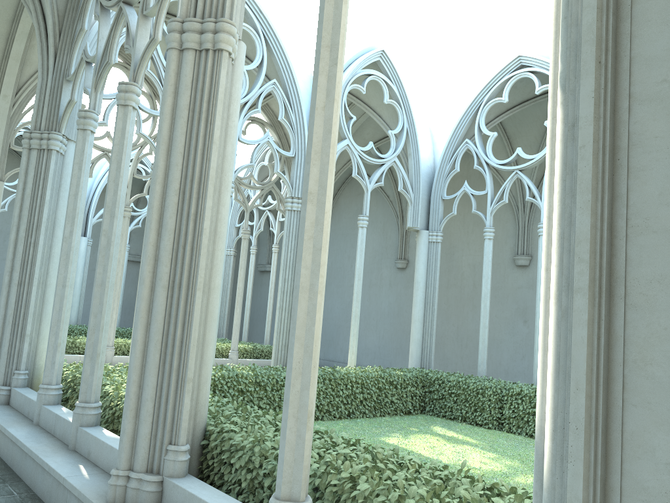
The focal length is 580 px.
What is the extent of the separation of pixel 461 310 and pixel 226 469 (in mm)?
14328

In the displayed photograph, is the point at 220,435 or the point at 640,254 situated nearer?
the point at 640,254

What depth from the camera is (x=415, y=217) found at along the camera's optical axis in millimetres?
13241

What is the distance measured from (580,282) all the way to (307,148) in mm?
1991

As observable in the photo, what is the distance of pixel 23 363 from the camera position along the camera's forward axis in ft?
25.2

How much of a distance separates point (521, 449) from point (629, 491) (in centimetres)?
786

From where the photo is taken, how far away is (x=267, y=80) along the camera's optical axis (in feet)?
38.0

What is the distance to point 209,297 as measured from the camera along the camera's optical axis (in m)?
4.62

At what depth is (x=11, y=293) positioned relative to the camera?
7.83 m

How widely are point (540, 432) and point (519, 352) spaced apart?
584 inches

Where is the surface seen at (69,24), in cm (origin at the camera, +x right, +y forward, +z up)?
(-375, 821, 321)

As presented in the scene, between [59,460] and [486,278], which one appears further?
[486,278]

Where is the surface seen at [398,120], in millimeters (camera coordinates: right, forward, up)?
(1484, 13639, 3084)

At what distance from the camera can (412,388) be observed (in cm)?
1152

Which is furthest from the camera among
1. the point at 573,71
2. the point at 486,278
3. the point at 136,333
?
the point at 486,278

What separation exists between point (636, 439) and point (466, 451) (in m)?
7.26

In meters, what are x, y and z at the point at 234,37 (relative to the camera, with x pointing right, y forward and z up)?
(-0.81, 4.66, 1.72)

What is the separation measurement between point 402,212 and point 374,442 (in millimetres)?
12272

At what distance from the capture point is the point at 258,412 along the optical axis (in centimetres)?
539

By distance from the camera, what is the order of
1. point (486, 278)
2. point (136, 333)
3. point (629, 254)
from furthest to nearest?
point (486, 278), point (136, 333), point (629, 254)

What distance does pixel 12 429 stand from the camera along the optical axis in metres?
6.20

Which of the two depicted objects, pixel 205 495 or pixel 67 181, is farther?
pixel 67 181

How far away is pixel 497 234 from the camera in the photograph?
56.5ft
